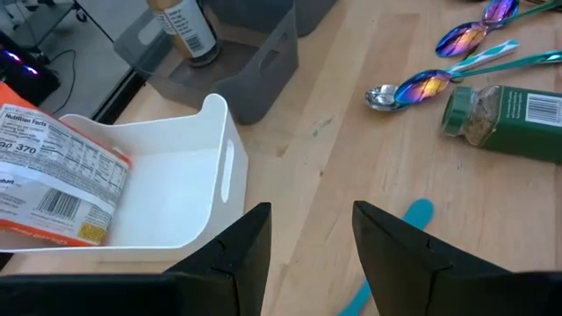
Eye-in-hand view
I want the depth gap: how far behind the orange packet seen at (53, 175) is the point at (191, 69) in cm?
Roughly 16.6 centimetres farther from the camera.
Quick check: how far is the white bin seen at (167, 190) from the orange packet seen at (53, 175) in cm?
Around 9.9 centimetres, point to point.
Depth order question: does the point at (300, 59) come after the white bin seen at (167, 190) going away from the camera? True or false?
true
Need to know the nearer one: the point at (119, 166) or the point at (421, 161).
The point at (421, 161), it seems.
Looking at this photo, what's the depth of the point at (175, 132) in cm?
It's about 29.8 centimetres away.
what is the distance from camera to the point at (358, 53) minus the distance to the point at (299, 231)
Report lengths in cm.
I'd say 9.8 centimetres.
